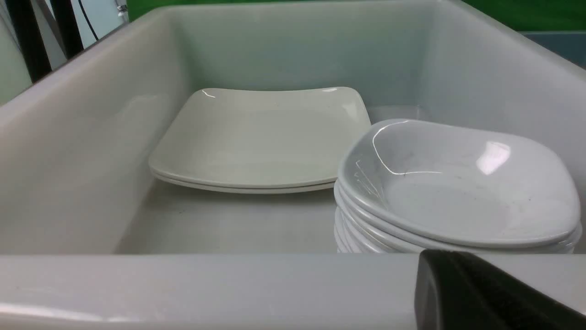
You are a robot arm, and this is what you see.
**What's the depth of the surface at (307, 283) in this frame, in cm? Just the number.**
12.5

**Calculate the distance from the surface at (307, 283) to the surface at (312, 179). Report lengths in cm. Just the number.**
27.1

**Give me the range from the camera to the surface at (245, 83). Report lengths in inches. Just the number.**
23.7

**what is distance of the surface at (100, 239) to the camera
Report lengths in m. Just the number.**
0.343

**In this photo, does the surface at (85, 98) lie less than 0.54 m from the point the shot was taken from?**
yes

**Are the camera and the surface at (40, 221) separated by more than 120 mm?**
yes

